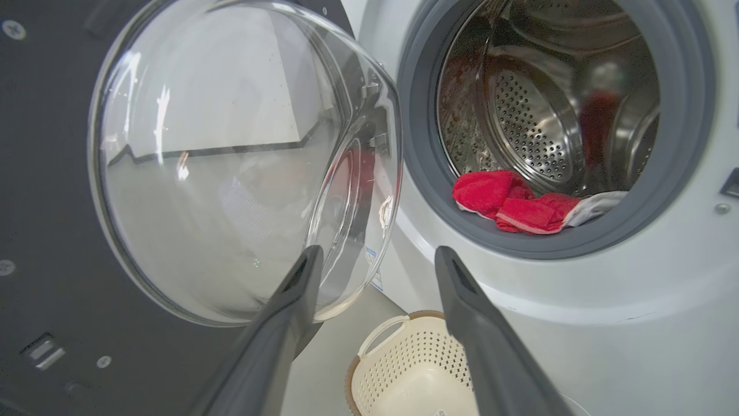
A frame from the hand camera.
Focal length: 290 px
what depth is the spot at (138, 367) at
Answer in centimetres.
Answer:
Its depth is about 18.1 centimetres.
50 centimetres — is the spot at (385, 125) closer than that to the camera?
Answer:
Yes.
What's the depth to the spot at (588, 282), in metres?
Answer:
0.318 metres or so.
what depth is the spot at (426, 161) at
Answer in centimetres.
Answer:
I'd say 46.1 centimetres.
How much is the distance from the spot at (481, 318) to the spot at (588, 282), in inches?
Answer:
About 13.1 inches, straight-line.
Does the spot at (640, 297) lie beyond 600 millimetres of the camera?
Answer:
No.
